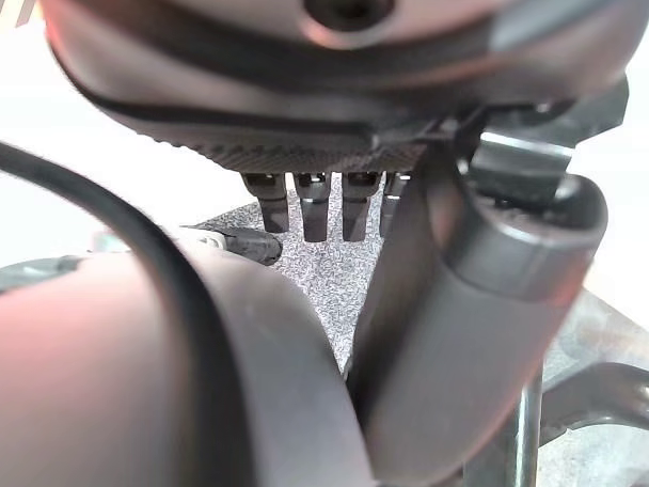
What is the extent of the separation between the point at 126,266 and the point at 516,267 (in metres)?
0.10

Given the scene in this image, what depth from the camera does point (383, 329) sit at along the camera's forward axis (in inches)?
3.00

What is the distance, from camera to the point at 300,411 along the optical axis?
0.241ft

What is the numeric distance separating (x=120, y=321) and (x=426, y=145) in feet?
0.25

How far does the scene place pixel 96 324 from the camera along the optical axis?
72 mm

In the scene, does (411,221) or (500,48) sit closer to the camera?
(500,48)

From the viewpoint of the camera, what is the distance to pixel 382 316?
77 mm

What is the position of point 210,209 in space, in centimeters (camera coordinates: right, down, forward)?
(-20.7, -6.0, 60.2)

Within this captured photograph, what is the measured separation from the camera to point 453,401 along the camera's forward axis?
0.07 meters

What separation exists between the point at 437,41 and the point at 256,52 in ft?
0.09

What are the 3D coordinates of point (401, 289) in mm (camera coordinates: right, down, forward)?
(17, 10, 70)

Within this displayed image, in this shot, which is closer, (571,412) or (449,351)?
(449,351)

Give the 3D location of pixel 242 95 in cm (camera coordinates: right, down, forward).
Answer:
(-1.4, -2.5, 5.7)

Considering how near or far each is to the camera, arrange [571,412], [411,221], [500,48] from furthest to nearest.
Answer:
[571,412] > [411,221] > [500,48]

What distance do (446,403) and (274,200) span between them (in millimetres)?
102

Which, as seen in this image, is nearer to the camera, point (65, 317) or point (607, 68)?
point (607, 68)

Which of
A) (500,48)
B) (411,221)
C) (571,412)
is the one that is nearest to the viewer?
(500,48)

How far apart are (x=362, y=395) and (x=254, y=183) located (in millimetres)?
82

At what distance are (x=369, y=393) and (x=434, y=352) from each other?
24mm

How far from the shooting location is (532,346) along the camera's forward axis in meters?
0.06

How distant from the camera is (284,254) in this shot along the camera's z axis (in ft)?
2.22

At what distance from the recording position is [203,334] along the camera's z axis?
73 millimetres

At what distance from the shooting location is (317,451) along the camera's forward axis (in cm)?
6.9
